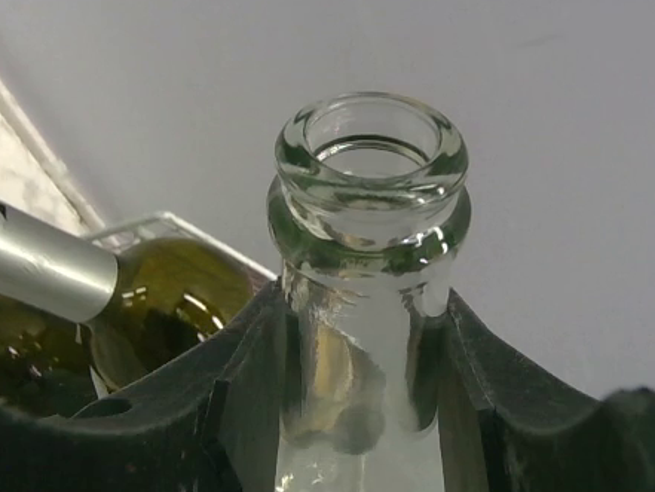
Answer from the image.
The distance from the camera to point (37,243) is 204 mm.
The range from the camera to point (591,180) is 348 mm.
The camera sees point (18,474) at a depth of 43 mm.
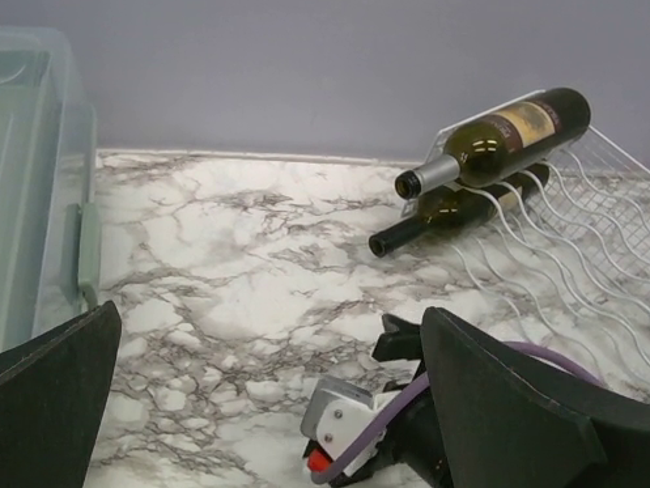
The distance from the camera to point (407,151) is 777 mm.
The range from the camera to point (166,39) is 581 mm.
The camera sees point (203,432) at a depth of 479 mm.
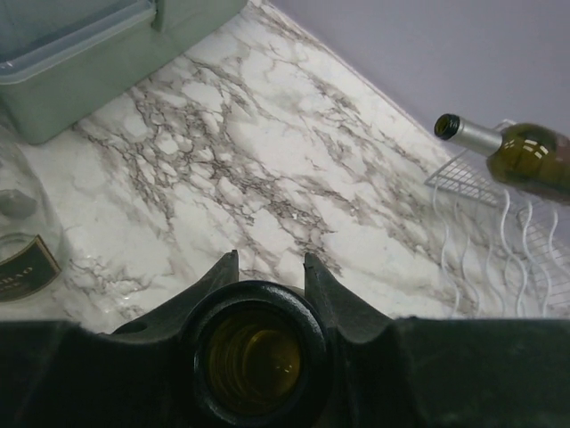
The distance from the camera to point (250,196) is 421 mm.
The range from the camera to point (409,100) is 597 mm.
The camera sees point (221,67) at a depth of 494 mm.
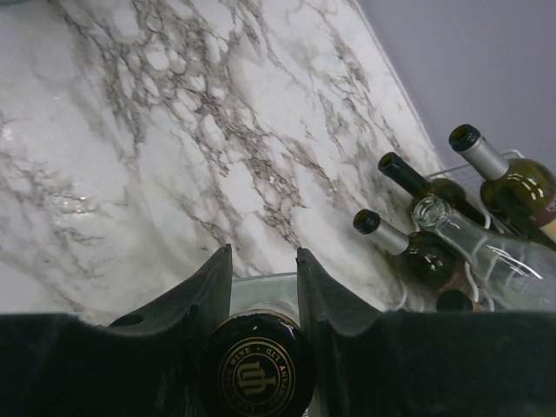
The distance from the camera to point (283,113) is 417 mm.
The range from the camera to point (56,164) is 284 mm.
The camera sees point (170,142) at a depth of 338 mm.
